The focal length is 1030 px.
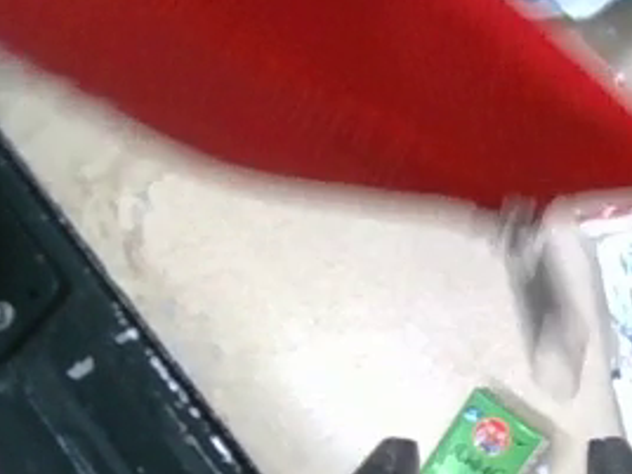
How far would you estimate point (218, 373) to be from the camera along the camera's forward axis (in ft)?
1.581

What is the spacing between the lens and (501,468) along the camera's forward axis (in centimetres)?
39.0

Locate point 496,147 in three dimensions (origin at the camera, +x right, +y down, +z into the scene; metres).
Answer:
(0.023, -0.011, 0.129)

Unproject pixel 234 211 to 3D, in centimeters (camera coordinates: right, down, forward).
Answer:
(-3.5, -1.1, 49.6)

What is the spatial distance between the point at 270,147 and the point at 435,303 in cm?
30.4

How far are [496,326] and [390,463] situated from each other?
0.299m

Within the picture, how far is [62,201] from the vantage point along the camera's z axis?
1.788ft

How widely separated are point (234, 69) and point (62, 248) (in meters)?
0.416

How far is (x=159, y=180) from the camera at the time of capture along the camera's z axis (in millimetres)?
519

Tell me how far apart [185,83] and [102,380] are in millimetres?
386

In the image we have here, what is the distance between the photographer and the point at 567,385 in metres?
0.402

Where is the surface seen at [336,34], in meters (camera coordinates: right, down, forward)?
(0.003, -0.024, 0.128)

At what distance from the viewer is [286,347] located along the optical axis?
1.534 ft

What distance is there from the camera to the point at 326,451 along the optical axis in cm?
44.7

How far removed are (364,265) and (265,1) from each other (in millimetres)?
333

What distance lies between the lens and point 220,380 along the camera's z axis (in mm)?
480

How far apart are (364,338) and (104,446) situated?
139 mm

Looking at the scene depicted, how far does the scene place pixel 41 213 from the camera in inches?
21.44
